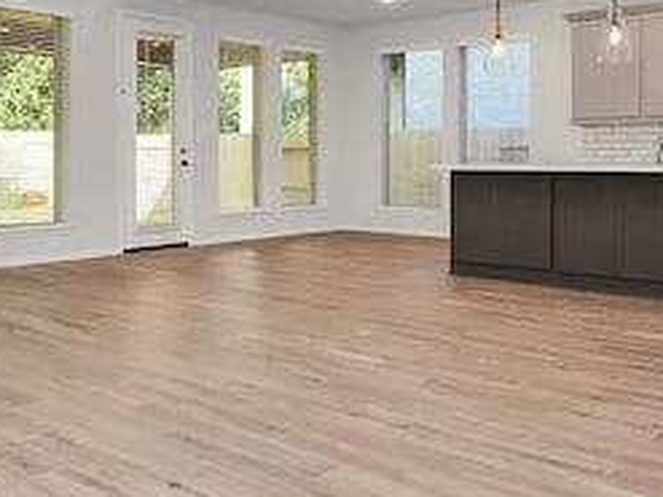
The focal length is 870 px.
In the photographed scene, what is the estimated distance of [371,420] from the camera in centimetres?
323

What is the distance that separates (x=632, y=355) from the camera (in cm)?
439

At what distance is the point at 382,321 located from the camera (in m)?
5.03

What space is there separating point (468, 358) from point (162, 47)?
552 centimetres

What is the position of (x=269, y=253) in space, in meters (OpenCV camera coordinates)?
(-0.61, 0.04, 8.24)

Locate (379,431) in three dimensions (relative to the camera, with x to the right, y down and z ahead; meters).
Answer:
(0.14, 0.61, 3.11)

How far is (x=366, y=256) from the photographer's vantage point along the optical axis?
8137mm

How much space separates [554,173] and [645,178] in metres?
0.60

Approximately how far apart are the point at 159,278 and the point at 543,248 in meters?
2.79

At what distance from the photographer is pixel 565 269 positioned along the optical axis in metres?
6.43

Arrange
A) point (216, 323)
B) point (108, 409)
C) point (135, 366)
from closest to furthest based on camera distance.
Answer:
point (108, 409)
point (135, 366)
point (216, 323)

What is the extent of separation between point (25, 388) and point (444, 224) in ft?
23.4

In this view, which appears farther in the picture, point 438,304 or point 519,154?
point 519,154

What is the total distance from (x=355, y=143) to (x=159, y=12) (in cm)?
330

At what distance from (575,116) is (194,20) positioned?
385cm

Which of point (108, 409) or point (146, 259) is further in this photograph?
point (146, 259)

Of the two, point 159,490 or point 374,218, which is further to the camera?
point 374,218

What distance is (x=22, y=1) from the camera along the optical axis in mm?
7001

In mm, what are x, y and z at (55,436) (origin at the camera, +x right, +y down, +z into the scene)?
(-933, 627, 2905)

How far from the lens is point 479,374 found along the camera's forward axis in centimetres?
391

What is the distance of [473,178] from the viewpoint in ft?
22.4

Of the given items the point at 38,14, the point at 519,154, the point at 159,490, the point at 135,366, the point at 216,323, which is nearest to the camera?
the point at 159,490

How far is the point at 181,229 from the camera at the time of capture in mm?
8752
